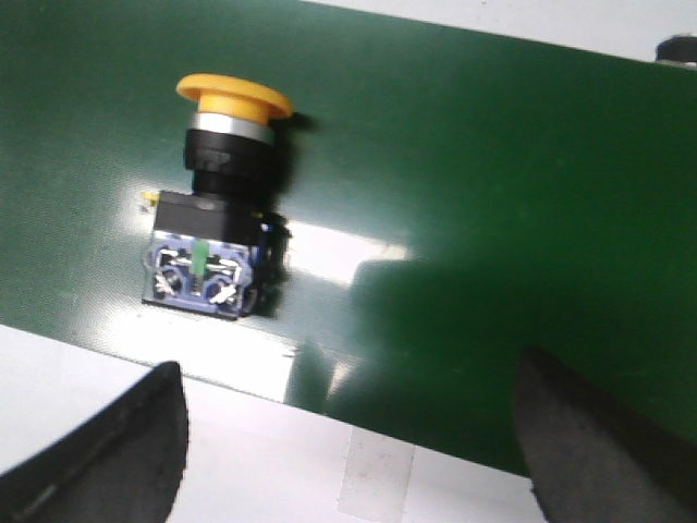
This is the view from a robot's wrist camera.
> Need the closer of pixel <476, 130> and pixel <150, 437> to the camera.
pixel <150, 437>
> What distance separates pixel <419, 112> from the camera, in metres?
0.196 m
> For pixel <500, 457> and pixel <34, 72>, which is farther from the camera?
pixel <34, 72>
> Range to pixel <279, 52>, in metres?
0.204 m
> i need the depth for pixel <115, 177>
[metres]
0.208 m
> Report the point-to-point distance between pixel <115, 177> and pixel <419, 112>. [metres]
0.118 m
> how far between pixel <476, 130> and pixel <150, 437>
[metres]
0.149 m
